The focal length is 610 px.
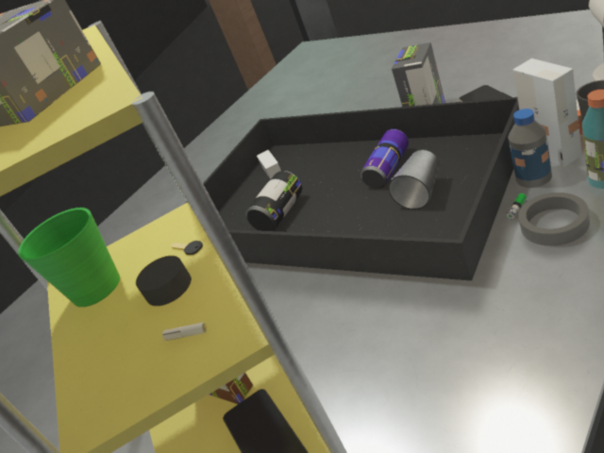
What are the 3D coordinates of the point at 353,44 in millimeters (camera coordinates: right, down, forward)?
(153, -542, 1810)

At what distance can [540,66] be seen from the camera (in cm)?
98.1

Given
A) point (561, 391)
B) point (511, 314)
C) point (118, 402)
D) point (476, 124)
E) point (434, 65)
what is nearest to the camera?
point (118, 402)

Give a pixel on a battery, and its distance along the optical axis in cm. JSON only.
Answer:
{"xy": [516, 206], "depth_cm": 97.0}

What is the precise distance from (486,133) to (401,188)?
0.745 feet

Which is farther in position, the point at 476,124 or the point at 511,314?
the point at 476,124

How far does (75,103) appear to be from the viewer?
462 millimetres

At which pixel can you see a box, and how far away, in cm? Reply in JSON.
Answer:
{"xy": [551, 106], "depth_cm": 96.9}

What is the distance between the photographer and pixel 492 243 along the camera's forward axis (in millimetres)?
944

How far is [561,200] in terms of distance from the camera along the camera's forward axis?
0.94 m

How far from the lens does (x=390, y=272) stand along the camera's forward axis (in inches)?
38.03

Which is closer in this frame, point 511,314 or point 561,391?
point 561,391

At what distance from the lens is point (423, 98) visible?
4.049ft

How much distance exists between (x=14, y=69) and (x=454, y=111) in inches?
35.13

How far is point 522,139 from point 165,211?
0.80 meters

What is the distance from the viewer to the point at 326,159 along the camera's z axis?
132.6cm

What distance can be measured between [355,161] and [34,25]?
0.86 metres

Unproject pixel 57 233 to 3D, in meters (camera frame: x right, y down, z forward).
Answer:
(-0.291, 0.008, 0.722)

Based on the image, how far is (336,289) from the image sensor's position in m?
0.99

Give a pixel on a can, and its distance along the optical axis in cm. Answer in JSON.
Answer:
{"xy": [384, 159], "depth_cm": 115.0}
